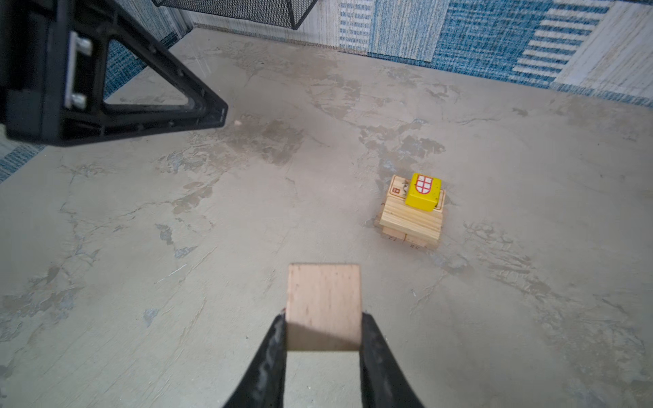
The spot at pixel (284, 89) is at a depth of 438 millimeters.
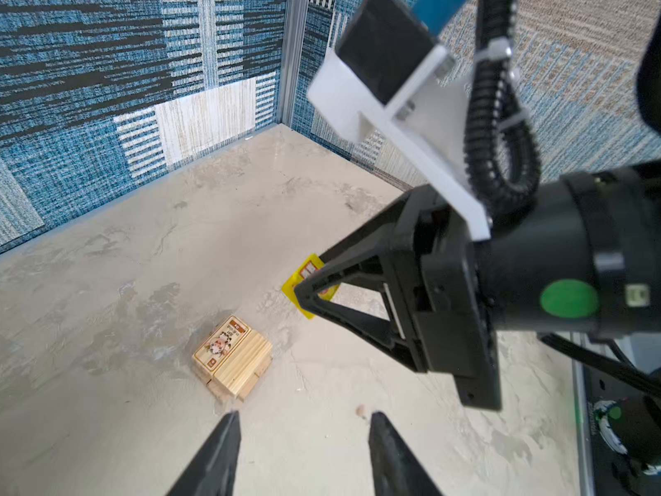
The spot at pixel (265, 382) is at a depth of 321 millimeters.
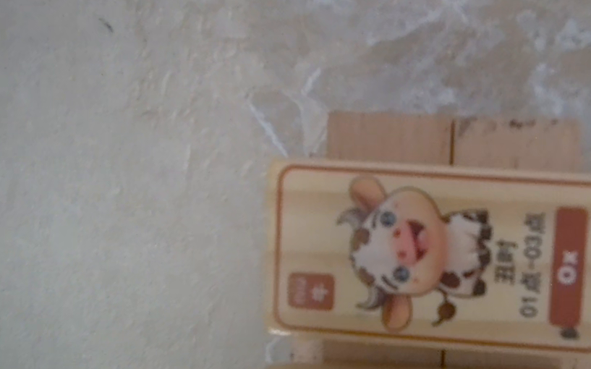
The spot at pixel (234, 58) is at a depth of 137 millimeters.
